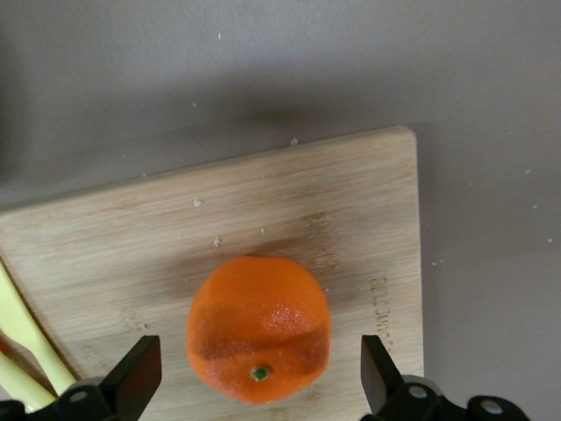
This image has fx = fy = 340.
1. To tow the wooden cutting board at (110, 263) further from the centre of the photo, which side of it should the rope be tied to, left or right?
left
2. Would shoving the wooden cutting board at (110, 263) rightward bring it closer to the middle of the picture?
yes
